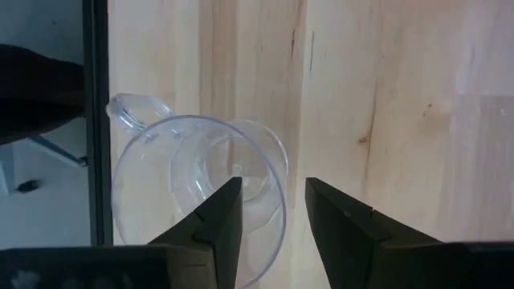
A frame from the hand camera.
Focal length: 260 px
Query: How much more must the gripper move forward for its fingers to be level with the black bar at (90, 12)? Give it in cm. Round it. Write numbers in words.
Result: eleven centimetres
Query: Left/right offset of the black bar with respect to the end effector? Give it in cm. Round it. Write numbers in words.
Result: thirteen centimetres to the left
